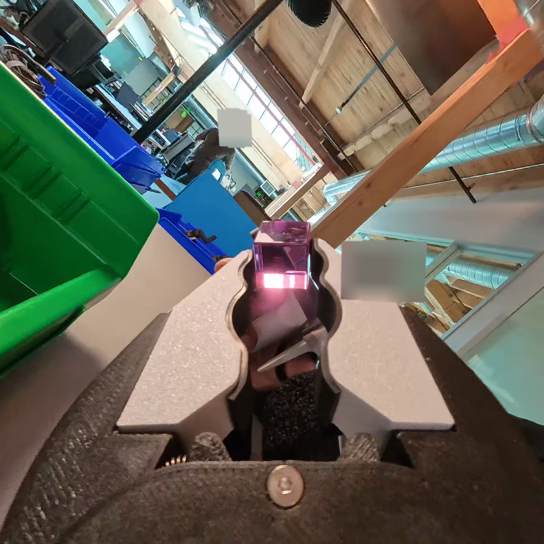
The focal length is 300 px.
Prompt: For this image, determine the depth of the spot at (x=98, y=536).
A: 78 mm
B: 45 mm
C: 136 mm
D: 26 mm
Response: B

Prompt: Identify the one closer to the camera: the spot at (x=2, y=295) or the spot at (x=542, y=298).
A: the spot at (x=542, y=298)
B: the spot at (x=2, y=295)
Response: B

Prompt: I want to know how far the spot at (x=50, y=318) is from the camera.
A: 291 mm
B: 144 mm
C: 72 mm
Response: B

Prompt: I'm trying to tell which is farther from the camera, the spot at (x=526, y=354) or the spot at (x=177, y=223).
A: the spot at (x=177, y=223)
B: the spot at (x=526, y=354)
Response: B

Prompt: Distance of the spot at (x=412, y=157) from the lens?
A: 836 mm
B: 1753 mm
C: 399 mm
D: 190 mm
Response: B

